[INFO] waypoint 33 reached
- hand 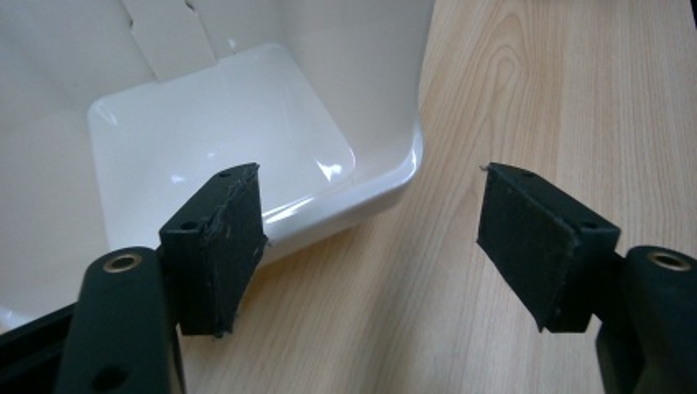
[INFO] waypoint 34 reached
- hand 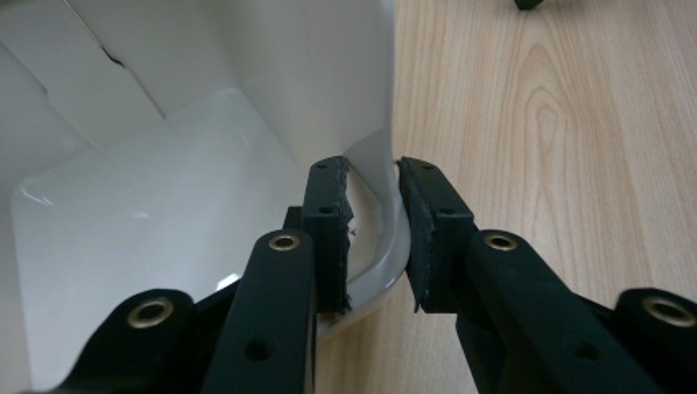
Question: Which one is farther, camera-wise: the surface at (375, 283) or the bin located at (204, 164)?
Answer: bin located at (204, 164)

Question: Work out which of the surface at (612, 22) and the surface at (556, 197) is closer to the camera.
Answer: surface at (556, 197)

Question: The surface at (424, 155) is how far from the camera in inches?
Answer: 7.0

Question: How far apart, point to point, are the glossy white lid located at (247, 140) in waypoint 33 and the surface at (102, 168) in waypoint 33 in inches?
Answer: 3.0

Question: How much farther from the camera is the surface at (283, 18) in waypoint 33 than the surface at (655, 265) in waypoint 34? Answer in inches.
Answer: 3.2

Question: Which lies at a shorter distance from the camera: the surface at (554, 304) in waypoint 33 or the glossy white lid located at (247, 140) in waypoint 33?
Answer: surface at (554, 304) in waypoint 33

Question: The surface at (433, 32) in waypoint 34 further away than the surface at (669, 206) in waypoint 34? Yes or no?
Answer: yes

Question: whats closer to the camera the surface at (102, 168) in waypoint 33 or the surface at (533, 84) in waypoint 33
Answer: surface at (102, 168) in waypoint 33

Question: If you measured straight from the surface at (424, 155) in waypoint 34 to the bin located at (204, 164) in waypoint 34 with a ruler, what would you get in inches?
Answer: 4.5

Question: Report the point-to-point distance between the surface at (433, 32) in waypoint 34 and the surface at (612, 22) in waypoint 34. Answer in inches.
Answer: 4.4

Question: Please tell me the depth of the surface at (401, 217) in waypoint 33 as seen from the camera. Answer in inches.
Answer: 6.8

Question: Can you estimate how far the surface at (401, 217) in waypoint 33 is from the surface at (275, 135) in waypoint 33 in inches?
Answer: 3.3

